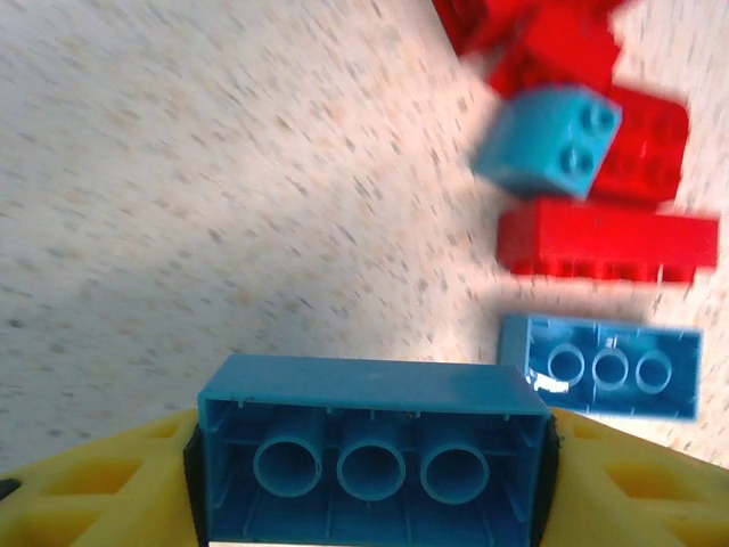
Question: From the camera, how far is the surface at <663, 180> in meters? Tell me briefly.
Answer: It's 0.155 metres away.

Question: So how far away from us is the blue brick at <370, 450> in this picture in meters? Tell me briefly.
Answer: Close to 0.084 metres.

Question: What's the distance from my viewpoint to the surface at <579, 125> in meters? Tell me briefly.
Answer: It's roughly 0.142 metres from the lens.

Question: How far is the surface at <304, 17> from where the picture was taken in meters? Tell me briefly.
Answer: Its depth is about 0.163 metres.

